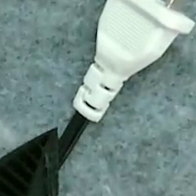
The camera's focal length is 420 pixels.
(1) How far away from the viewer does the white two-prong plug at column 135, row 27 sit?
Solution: 109 mm
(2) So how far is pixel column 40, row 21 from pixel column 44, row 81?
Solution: 18 mm
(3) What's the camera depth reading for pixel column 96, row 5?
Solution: 121 mm
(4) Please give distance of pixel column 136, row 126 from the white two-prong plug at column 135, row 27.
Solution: 35 mm
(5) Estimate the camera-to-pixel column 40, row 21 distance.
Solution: 121 mm
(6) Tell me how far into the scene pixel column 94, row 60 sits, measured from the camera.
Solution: 125 mm
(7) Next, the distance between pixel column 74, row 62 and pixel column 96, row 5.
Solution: 18 mm
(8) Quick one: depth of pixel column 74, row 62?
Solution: 125 mm
